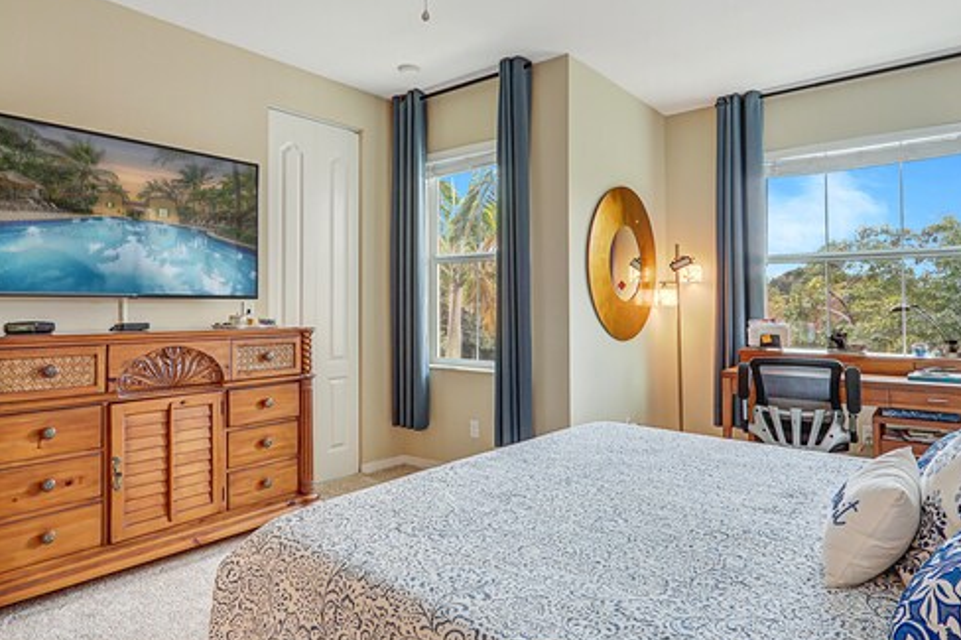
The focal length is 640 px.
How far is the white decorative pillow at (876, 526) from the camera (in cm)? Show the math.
Opposite edges: (870, 459), (870, 580)
True span: about 24.7 cm
Apparent span = 580 - 459 = 121 px
Depth = focal length * true span / apparent span = 640 * 24.7 / 121 = 130.6 cm
